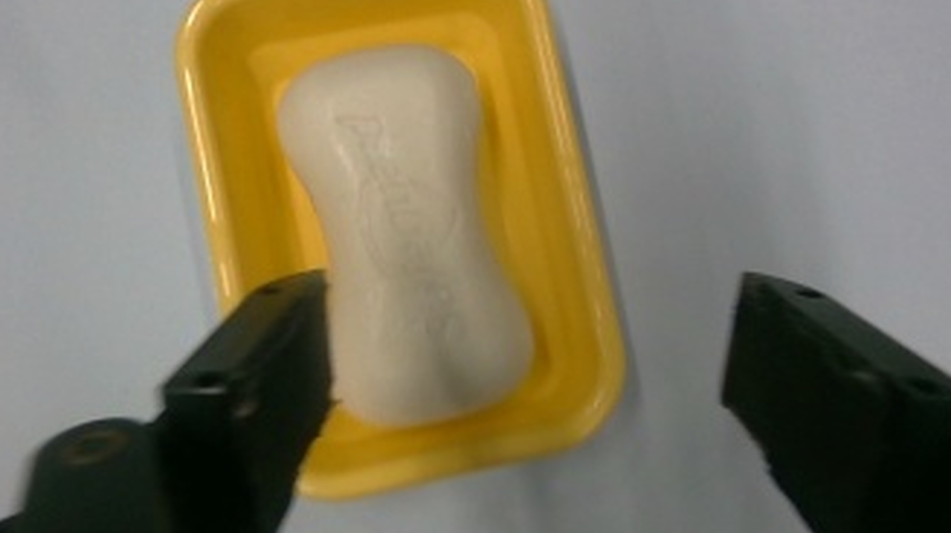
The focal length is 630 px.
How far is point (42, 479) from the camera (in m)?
0.06
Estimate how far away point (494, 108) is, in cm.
17.6
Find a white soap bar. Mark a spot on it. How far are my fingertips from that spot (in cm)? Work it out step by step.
Where the fingertips would meet: at (515, 323), depth ≈ 11.2 cm
White soap bar: at (378, 111), depth ≈ 14.4 cm
Ahead = object depth - fingertip depth = 14.4 - 11.2 = 3.2 cm
Right of the fingertips ≈ -2.9 cm
Down from the fingertips ≈ -4.7 cm
Total distance = √(ahead² + right² + down²) = √(3.2² + (-2.9)² + (-4.7)²) = 6.4 cm
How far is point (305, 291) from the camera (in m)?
0.09
